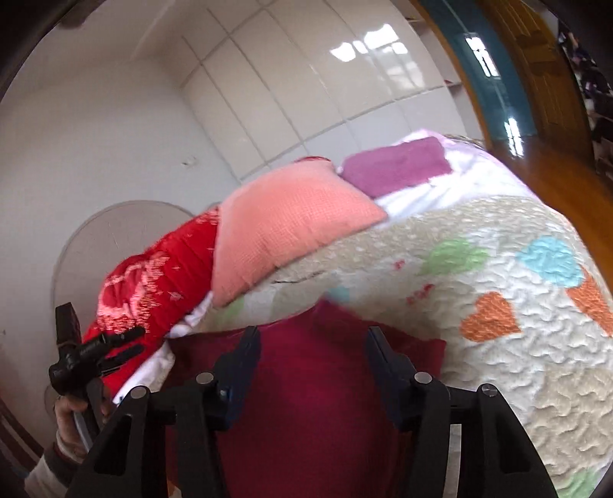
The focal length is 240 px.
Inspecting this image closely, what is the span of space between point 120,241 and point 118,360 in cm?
139.0

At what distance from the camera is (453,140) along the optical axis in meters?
0.640

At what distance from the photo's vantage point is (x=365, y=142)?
1626 mm

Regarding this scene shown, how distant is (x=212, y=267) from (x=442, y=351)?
25.26 inches

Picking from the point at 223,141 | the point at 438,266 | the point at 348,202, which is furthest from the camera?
the point at 223,141

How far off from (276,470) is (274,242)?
1.281ft

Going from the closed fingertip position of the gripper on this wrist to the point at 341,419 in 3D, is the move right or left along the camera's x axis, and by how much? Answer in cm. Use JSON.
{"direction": "right", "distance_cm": 2.8}

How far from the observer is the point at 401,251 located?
13.39 inches

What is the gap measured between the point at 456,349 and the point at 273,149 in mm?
2166

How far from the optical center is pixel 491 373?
0.137 m

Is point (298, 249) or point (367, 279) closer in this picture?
point (367, 279)

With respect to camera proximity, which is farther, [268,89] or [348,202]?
[268,89]

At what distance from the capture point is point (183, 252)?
2.102 ft

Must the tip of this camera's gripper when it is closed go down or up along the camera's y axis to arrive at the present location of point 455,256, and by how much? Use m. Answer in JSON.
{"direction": "up", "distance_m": 0.057}

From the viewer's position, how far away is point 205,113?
183.0cm

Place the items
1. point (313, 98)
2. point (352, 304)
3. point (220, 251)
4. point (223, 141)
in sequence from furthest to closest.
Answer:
point (223, 141) > point (313, 98) > point (220, 251) > point (352, 304)

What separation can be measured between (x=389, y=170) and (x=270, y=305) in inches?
18.59

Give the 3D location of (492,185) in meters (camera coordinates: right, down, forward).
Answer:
(0.356, -0.167, 0.332)

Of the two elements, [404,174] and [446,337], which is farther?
[404,174]

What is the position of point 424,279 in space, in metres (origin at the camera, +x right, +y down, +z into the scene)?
(0.140, 0.008, 0.260)

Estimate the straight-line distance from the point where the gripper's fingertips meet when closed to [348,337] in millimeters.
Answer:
136

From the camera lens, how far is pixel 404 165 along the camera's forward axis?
557mm

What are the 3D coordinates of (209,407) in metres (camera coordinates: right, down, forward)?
(-0.034, 0.047, 0.067)

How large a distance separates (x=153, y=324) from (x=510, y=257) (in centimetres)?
74.8

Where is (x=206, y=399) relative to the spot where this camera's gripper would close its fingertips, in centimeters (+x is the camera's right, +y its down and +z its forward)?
(-3.7, 0.8, -6.0)

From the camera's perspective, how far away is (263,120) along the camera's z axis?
1757 millimetres

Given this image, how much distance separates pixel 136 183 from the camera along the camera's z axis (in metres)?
1.366
